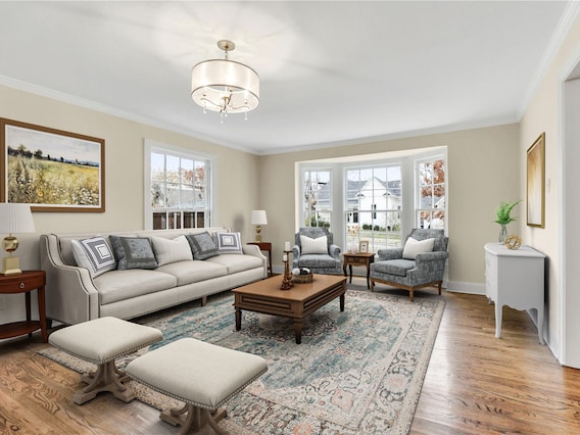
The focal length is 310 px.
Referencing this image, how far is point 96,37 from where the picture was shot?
2.45 meters

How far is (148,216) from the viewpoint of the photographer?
4524mm

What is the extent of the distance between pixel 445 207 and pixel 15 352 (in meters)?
5.38

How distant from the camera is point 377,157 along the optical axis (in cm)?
577

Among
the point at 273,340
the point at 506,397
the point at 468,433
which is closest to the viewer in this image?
the point at 468,433

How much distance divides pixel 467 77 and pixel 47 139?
4.43m

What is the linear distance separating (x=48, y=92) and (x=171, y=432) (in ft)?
11.9

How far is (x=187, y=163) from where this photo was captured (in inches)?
205

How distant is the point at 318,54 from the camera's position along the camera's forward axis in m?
2.64

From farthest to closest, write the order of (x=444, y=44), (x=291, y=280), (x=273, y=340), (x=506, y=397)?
1. (x=291, y=280)
2. (x=273, y=340)
3. (x=444, y=44)
4. (x=506, y=397)

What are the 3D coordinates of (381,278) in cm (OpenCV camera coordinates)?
(133, 88, 451)

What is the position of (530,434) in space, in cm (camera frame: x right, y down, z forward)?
(126, 113, 160)

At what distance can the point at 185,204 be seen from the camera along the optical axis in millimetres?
5182

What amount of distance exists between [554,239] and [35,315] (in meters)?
4.95

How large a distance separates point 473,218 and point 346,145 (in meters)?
2.41

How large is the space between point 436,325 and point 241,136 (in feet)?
13.3

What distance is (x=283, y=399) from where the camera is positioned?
1973 millimetres

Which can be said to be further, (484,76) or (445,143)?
(445,143)

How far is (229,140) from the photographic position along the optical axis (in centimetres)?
568

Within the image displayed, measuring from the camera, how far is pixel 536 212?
3.10 meters

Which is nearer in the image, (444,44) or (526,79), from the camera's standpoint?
(444,44)

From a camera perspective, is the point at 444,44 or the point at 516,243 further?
the point at 516,243

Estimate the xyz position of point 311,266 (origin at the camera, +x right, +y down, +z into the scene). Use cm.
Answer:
(37, 80, 514)
